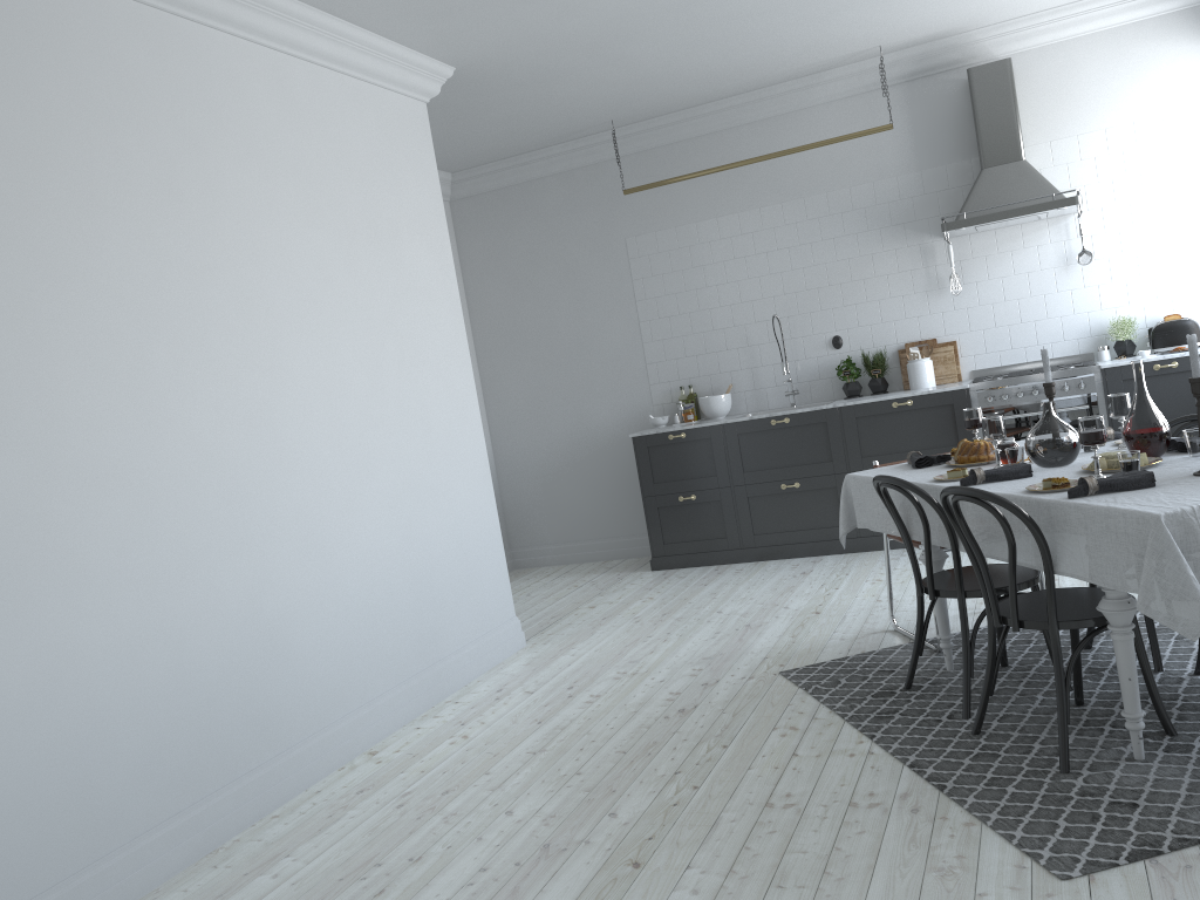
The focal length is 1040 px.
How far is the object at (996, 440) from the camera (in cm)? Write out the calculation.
Edges: (992, 414), (1003, 464)
Actual size ≈ 19.3 cm
Size in the image = √((1003 − 992)² + (464 − 414)²) = 51 px
Depth = focal length × actual size / size in the image = 1040 × 19.3 / 51 = 393.6 cm
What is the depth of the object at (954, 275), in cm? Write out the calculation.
Edges: (948, 242), (956, 294)
Actual size ≈ 36.7 cm
Size in the image = √((956 − 948)² + (294 − 242)²) = 53 px
Depth = focal length × actual size / size in the image = 1040 × 36.7 / 53 = 720.2 cm
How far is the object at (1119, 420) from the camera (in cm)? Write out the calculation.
Edges: (1118, 392), (1123, 449)
Actual size ≈ 22.0 cm
Size in the image = √((1123 − 1118)² + (449 − 392)²) = 57 px
Depth = focal length × actual size / size in the image = 1040 × 22.0 / 57 = 401.4 cm
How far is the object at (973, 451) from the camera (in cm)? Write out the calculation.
Edges: (950, 452), (995, 450)
Actual size ≈ 18.6 cm
Size in the image = √((995 − 950)² + (452 − 450)²) = 45 px
Depth = focal length × actual size / size in the image = 1040 × 18.6 / 45 = 429.9 cm
